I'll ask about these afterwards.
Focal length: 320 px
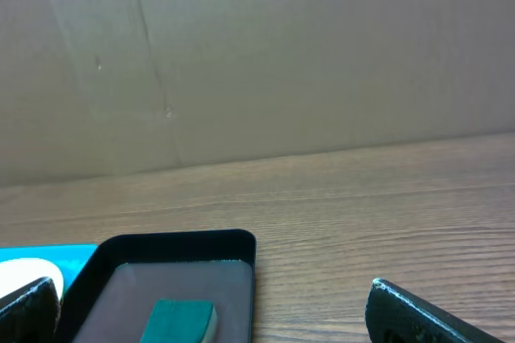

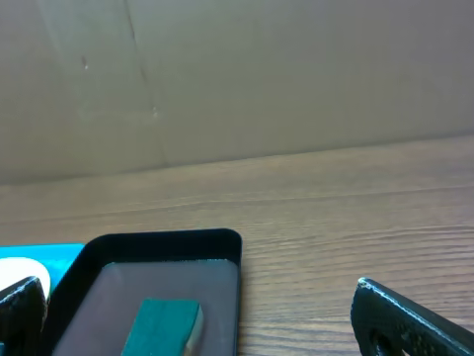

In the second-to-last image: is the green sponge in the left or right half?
Left
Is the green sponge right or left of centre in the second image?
Left
